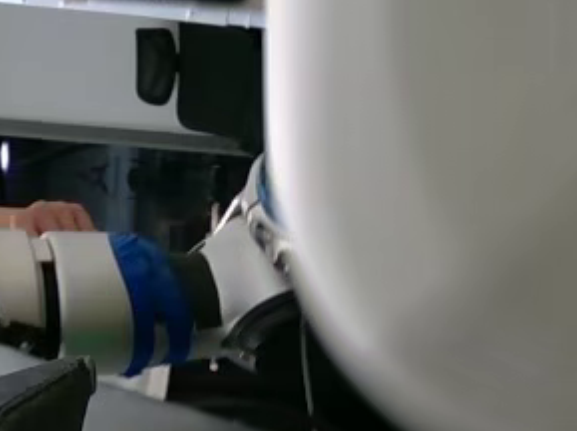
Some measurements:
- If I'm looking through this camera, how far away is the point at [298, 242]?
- about 7.1 cm
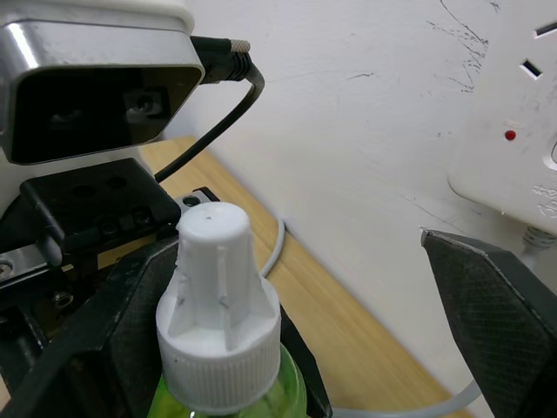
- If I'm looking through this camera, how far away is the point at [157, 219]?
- about 10.5 cm
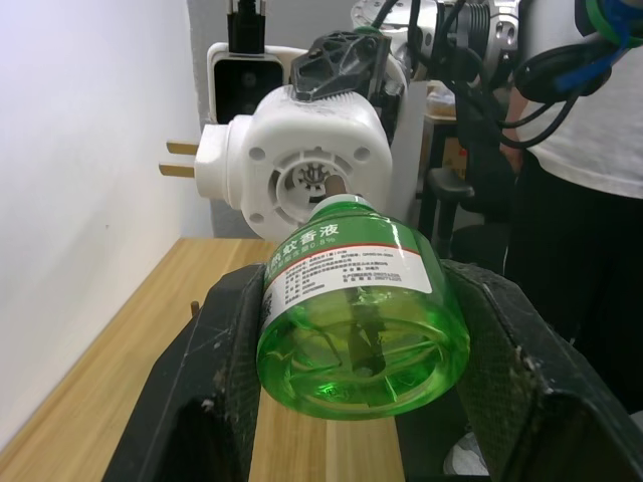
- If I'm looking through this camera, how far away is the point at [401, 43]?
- about 27.4 cm
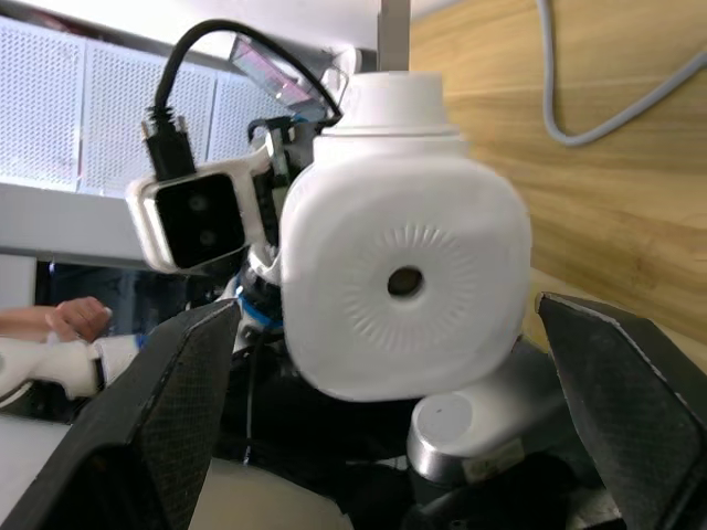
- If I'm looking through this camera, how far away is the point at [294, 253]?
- about 9.4 cm
